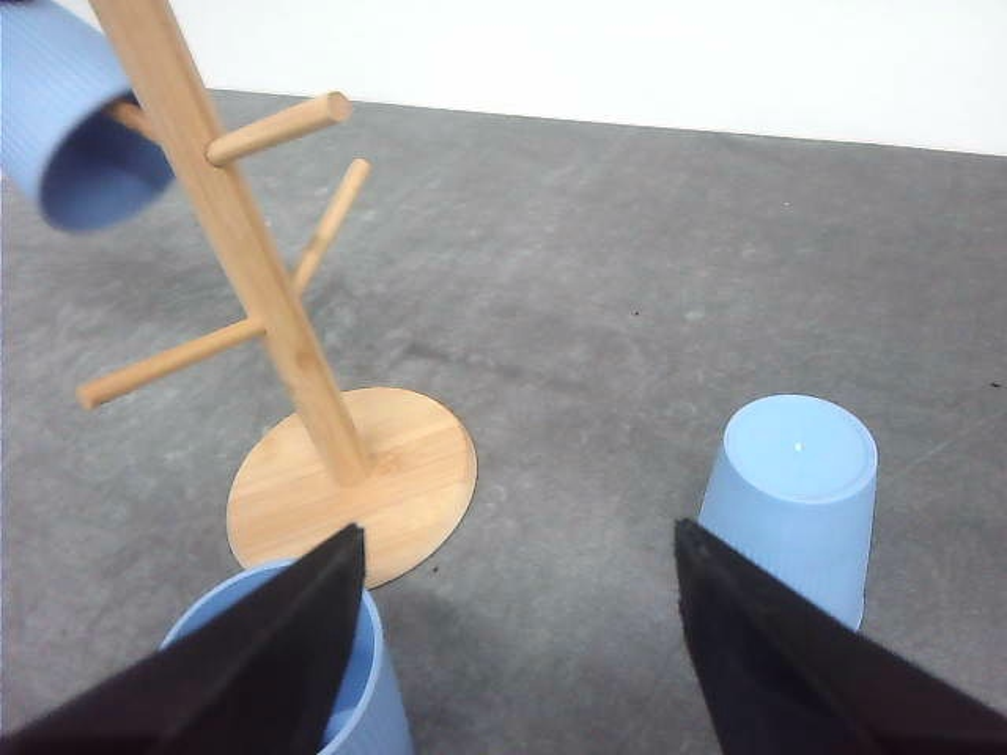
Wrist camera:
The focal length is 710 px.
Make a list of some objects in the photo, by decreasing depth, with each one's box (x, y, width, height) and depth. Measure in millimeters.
- wooden mug rack: [77, 0, 400, 587], 424 mm
- blue cup: [699, 395, 179, 234], 270 mm
- blue cup: [162, 560, 250, 195], 235 mm

